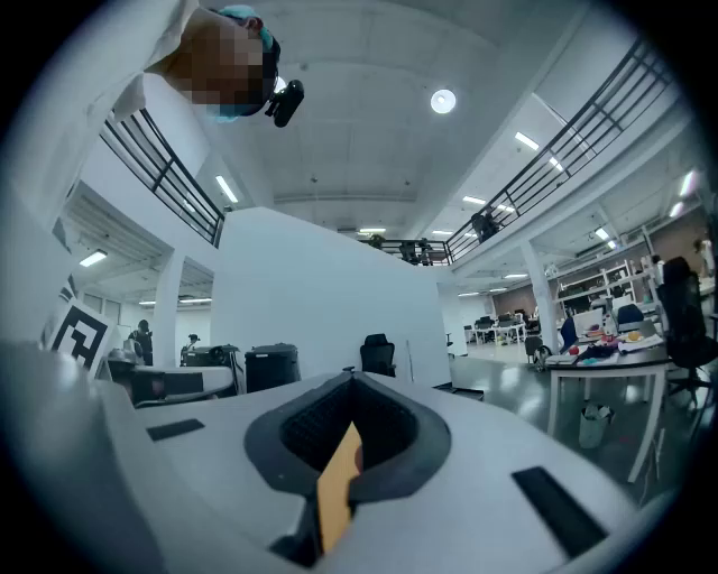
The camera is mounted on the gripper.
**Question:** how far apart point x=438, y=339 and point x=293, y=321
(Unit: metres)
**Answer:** Straight line: 2.19 metres.

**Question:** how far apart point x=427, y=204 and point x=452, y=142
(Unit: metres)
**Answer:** Straight line: 1.93 metres.

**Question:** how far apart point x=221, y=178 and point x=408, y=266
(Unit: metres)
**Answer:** Straight line: 5.14 metres.

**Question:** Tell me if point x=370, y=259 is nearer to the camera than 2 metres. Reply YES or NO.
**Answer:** NO

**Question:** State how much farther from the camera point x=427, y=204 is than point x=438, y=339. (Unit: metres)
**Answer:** 2.23 metres farther.

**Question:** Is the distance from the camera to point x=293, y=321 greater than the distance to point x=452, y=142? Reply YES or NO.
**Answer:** NO

